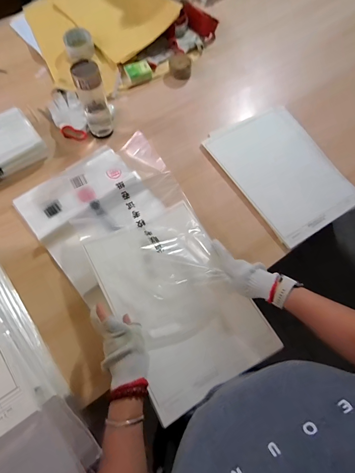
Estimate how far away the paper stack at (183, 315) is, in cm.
57.4
